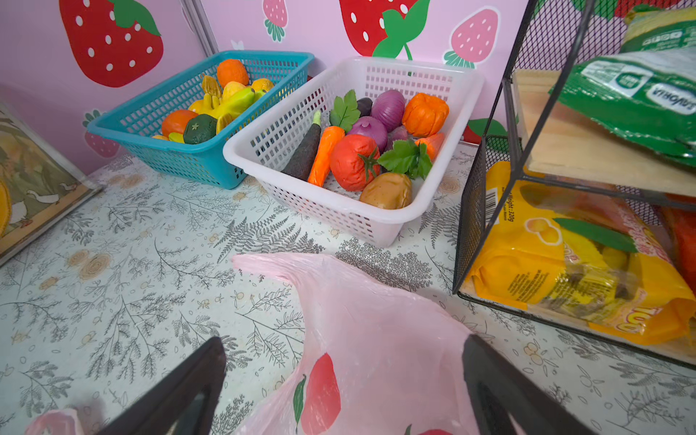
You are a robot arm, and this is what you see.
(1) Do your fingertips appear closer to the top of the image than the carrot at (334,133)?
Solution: no
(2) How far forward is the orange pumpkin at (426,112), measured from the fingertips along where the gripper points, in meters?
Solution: 0.36 m
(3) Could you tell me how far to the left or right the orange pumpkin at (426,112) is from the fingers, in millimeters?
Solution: right by 141 mm
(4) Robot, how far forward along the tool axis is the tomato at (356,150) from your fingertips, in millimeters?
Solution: 269 mm
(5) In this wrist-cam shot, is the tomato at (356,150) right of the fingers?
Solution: yes
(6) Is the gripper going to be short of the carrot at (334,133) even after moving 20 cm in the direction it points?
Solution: yes
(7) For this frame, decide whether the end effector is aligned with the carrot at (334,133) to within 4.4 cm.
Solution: yes
